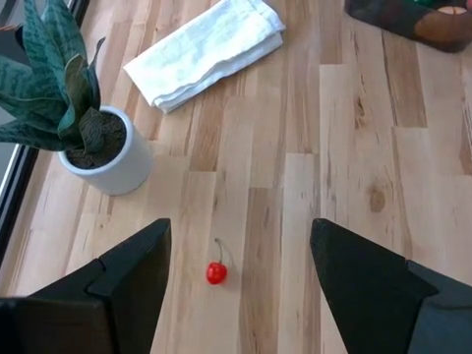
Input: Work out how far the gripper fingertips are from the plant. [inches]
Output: 11.6 inches
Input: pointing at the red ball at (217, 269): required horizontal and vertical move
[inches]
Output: left by 0.5 inches / down by 6.4 inches
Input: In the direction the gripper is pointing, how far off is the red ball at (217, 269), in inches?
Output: 8.1 inches
